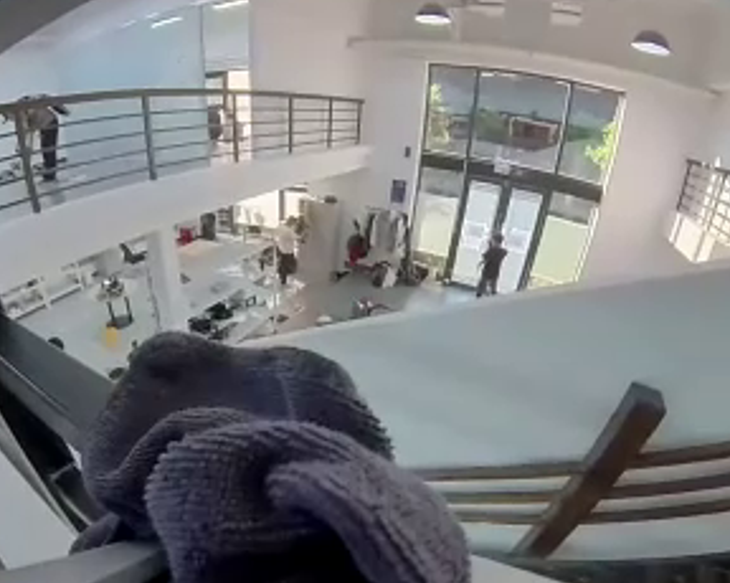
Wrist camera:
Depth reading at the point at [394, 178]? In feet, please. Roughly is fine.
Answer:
approx. 20ft
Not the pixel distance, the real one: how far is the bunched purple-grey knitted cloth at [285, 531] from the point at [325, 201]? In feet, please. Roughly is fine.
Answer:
approx. 21ft
